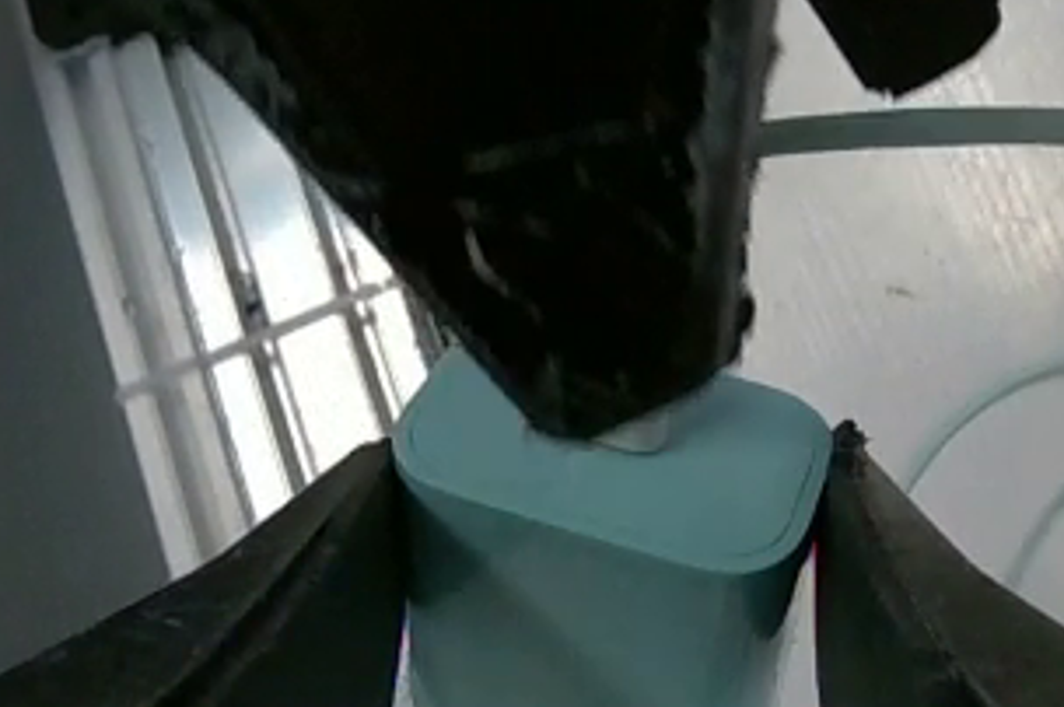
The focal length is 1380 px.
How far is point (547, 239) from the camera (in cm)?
7.2
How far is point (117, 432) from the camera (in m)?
0.389
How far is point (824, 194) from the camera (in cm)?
36.6
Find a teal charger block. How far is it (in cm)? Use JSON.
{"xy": [603, 593], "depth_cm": 13.0}
